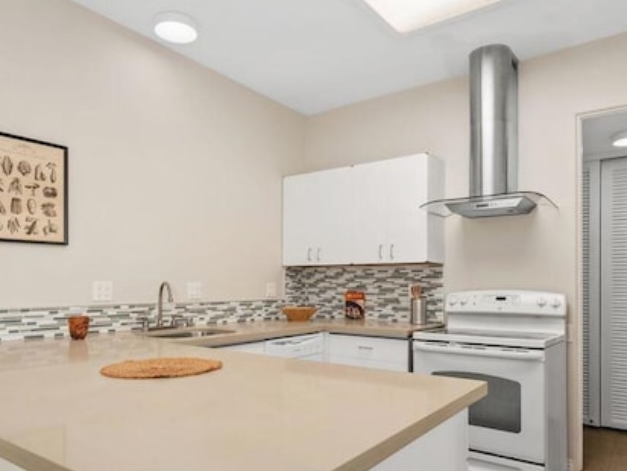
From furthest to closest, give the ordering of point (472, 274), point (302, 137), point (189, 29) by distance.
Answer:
point (302, 137) > point (472, 274) > point (189, 29)

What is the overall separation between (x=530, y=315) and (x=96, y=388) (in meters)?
2.60

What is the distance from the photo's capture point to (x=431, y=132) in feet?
11.9

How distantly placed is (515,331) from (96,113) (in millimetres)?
2770

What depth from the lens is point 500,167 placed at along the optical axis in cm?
308

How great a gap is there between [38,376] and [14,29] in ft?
5.97

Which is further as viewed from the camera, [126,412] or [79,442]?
[126,412]

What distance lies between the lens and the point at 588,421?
3.90 m

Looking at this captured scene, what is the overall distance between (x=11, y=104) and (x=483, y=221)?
284 cm

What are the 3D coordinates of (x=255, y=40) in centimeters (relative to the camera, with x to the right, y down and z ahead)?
(-35, -119, 305)

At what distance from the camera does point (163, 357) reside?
166cm

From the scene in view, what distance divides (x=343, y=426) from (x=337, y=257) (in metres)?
2.79

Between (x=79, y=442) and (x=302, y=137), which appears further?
(x=302, y=137)

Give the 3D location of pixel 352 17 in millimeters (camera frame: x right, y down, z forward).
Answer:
(217, -1206, 2795)

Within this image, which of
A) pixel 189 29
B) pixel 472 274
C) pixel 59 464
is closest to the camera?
pixel 59 464

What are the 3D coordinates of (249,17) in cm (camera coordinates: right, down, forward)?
(-36, -121, 279)

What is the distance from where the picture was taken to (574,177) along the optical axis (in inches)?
120

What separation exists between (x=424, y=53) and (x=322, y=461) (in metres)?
3.00

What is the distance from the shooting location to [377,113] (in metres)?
3.93

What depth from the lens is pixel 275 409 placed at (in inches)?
39.0

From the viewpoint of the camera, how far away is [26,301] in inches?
90.4

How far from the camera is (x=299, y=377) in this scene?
1327 mm

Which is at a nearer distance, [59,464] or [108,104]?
[59,464]
